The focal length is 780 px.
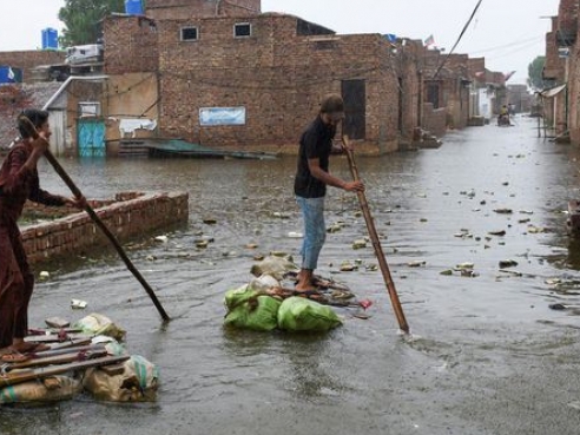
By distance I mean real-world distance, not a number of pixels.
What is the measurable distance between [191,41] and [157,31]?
6.19ft

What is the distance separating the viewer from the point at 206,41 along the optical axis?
99.0ft

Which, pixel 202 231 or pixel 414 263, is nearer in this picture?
pixel 414 263

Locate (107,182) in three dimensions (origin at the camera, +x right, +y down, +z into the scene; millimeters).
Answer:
(-4638, -900, 19622)

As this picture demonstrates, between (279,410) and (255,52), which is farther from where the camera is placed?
(255,52)

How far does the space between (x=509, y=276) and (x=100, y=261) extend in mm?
4602

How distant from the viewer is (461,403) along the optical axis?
466 cm

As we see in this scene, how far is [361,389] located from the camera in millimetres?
4884

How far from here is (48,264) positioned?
881 cm

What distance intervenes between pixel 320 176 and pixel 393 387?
2302 millimetres

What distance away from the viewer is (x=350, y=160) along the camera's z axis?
21.6 feet

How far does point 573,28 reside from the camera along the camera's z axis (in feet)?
111

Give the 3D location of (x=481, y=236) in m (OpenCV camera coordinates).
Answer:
(2.58, 0.25, 10.63)

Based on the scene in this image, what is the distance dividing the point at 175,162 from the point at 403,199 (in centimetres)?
1391

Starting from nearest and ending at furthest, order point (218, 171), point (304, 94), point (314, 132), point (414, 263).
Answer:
point (314, 132), point (414, 263), point (218, 171), point (304, 94)

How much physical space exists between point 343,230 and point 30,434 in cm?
749

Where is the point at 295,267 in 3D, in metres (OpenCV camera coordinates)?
(0.05, 0.52, 8.19)

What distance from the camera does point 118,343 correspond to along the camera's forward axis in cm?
537

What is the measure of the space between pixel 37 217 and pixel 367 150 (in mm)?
17920

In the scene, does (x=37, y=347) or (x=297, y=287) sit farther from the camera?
(x=297, y=287)

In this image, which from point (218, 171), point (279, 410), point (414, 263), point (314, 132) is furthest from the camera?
point (218, 171)

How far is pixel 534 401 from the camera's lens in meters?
4.70

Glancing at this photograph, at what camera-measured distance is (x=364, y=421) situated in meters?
4.40
